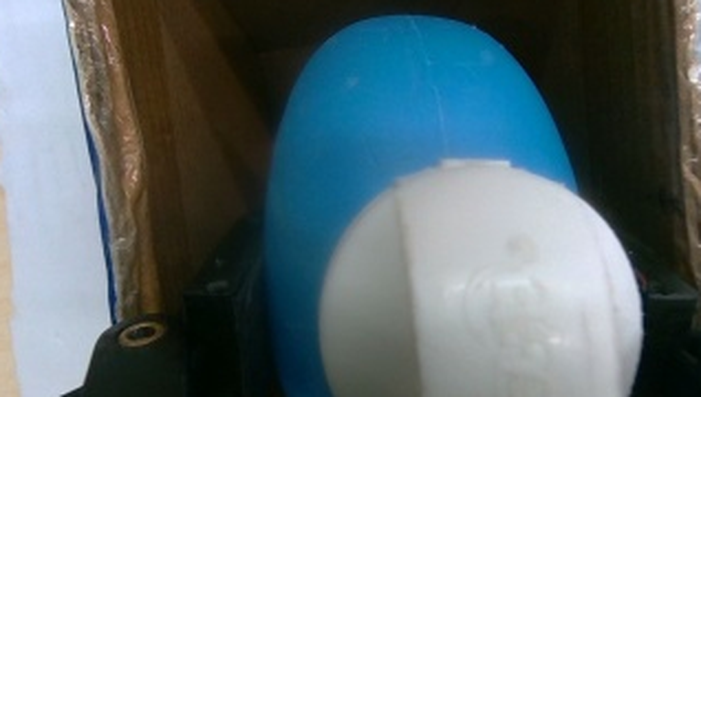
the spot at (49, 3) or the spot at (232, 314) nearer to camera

the spot at (232, 314)

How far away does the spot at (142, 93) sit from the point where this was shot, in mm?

85 millimetres

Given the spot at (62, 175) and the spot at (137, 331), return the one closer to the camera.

the spot at (137, 331)

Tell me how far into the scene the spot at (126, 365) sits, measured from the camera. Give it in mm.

63 millimetres

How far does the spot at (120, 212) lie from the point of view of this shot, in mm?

77 millimetres

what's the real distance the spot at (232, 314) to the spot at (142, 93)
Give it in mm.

43 millimetres

